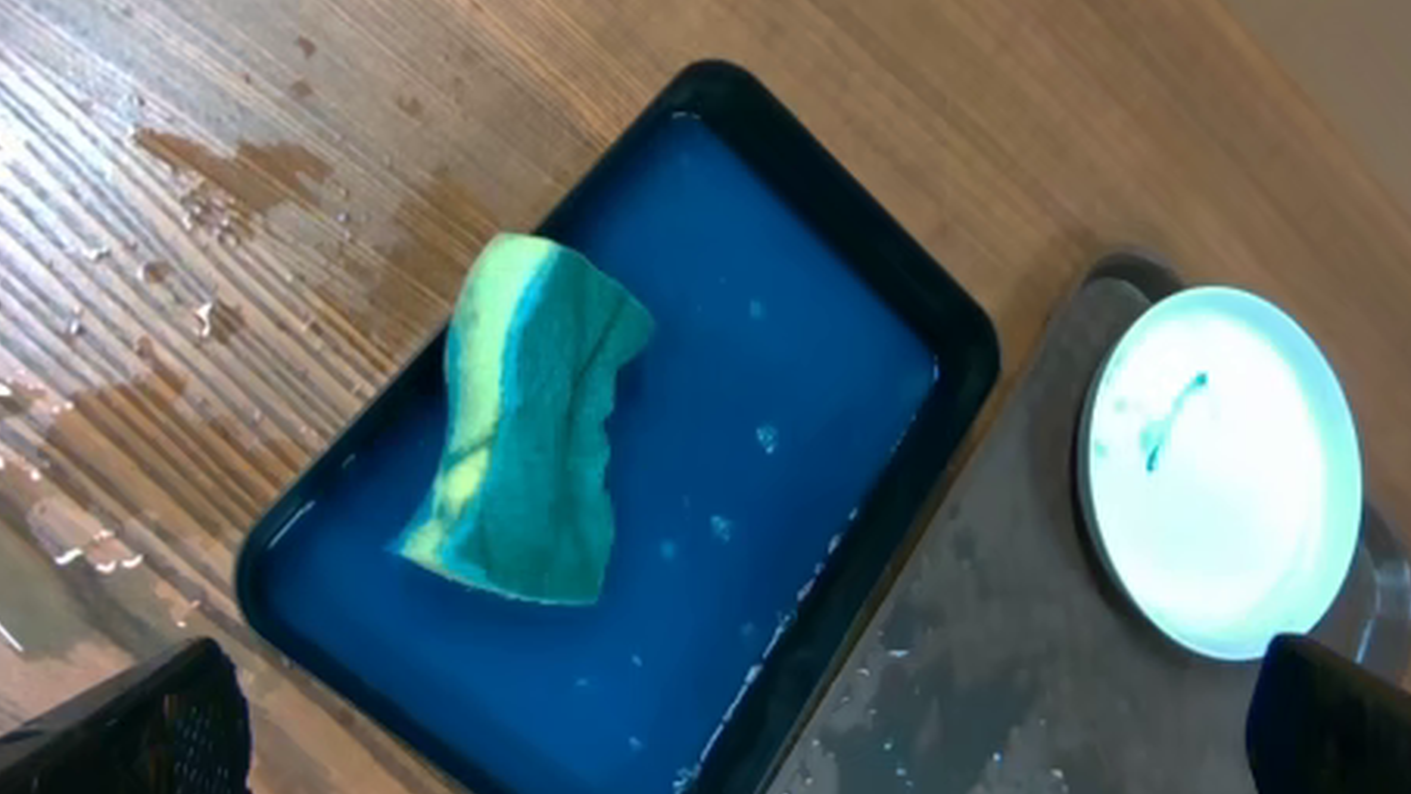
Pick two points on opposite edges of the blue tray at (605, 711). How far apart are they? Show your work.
Physical size ≈ 27.5 cm
Edge pixels: (426, 756), (910, 237)
Size in pixels = √((910 - 426)² + (756 - 237)²) = 710 px
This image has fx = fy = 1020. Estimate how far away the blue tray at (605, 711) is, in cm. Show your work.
Depth = focal length × physical size / size in pixels = 1020 × 27.5 / 710 = 39.5 cm
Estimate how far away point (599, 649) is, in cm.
37.2
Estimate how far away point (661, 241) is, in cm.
41.9
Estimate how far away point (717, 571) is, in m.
0.399
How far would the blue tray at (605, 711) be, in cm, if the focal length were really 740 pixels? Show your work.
Depth = focal length × physical size / size in pixels = 740 × 27.5 / 710 = 28.7 cm
